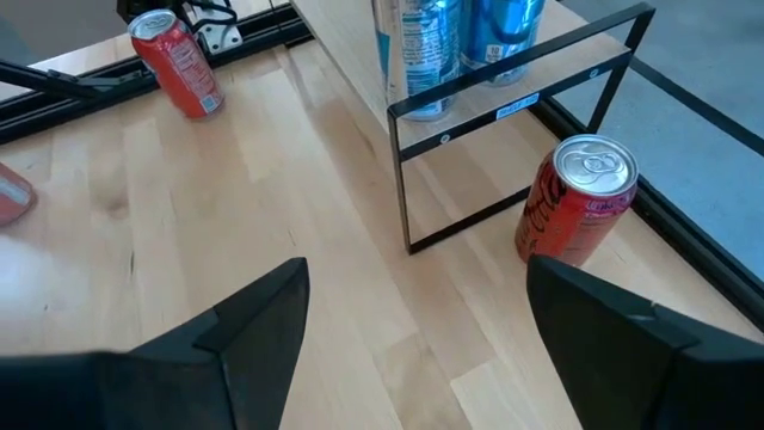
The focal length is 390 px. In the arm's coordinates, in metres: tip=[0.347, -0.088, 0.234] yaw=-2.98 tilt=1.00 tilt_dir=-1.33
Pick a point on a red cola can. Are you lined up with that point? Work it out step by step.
Red cola can: pixel (579, 197)
Going straight down, the gripper lands at: (430, 420)
Error right in the picture ≈ 0.113 m
Error up in the picture ≈ 0.117 m
Picture right, in the arm's axes = (cos(yaw), sin(yaw)) = (cos(-2.98), sin(-2.98)) = (-0.987, -0.161)
Picture up, in the arm's axes = (-sin(yaw), cos(yaw)) = (0.161, -0.987)
Move = error right × picture right + error up × picture up = 0.113 × (-0.987, -0.161) + 0.117 × (0.161, -0.987) = (-0.093, -0.134) m
Target = tip + move = (0.347, -0.088) + (-0.093, -0.134) = (0.254, -0.222) m
Length of the move = √((-0.093)² + (-0.134)²) = 0.163 m
Lined up (within 0.02 m)? 0.163 ≥ 0.02, so no
